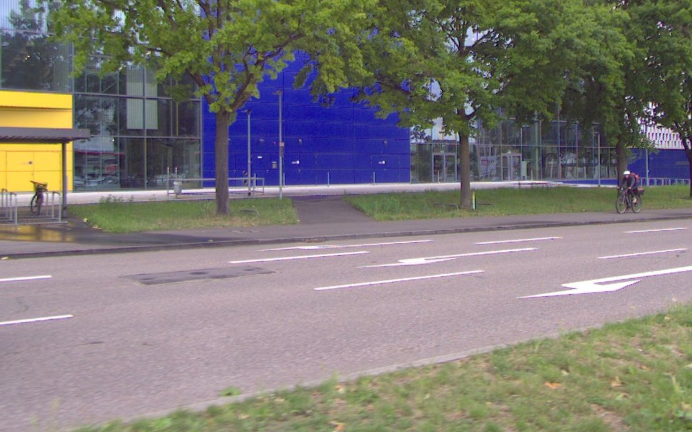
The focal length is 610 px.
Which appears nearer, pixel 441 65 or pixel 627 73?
pixel 441 65

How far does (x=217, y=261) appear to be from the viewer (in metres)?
10.7

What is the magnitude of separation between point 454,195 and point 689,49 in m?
12.7

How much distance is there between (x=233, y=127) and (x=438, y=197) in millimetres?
14756

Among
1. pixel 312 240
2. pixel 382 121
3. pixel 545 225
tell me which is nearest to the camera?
pixel 312 240

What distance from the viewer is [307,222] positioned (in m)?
18.5

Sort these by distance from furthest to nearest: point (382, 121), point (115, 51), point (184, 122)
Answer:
point (184, 122), point (382, 121), point (115, 51)

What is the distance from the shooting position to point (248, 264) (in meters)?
10.1

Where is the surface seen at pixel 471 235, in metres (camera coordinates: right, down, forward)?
(3.11, 0.45, 15.52)

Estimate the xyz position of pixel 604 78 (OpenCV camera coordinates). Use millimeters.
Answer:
(11622, -5988, 27782)

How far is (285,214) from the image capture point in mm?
20036

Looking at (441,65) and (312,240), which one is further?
(441,65)

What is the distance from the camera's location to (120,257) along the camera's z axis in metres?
11.3

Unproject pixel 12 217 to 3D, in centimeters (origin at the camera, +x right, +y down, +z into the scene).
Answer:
(-248, 2, 445)

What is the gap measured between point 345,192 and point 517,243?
15529 millimetres

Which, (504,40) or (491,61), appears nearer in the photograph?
(491,61)

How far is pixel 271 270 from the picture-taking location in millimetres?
9457

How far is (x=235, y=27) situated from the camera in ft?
53.9

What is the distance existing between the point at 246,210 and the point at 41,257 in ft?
55.4

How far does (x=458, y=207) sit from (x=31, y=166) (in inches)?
872

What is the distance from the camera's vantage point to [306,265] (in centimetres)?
971

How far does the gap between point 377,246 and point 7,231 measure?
8.99 meters

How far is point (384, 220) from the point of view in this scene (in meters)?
19.6
